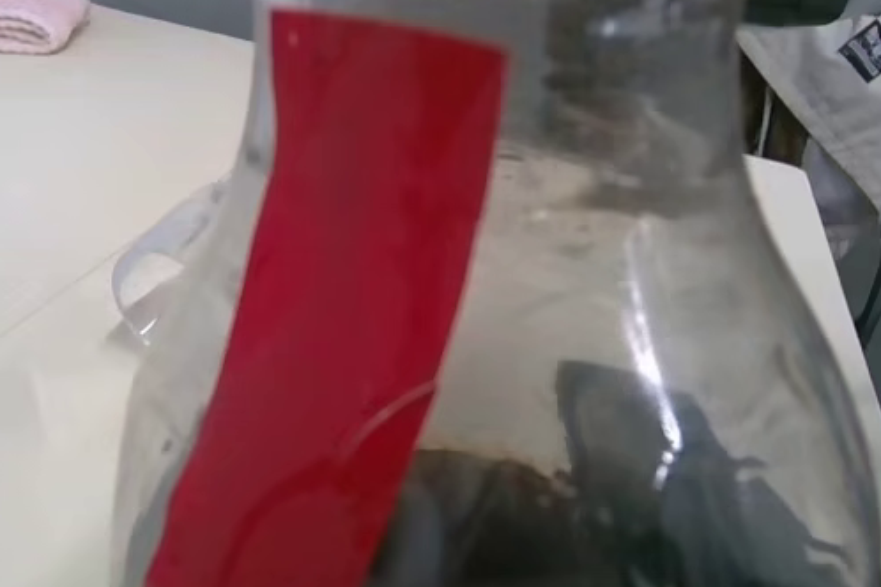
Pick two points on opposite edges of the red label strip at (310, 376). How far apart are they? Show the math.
Actual size ≈ 3.2 cm
Opposite edges: (223, 357), (430, 403)
Size in pixels = sqrt((430 - 223)^2 + (403 - 357)^2) = 212 px
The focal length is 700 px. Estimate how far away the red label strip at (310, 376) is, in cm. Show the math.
Distance = focal length * actual size / size in pixels = 700 * 3.2 / 212 = 10.6 cm
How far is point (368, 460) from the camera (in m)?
0.08
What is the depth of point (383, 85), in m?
0.11
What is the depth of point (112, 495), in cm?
24.8
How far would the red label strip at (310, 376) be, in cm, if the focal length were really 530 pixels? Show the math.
Distance = focal length * actual size / size in pixels = 530 * 3.2 / 212 = 8.0 cm
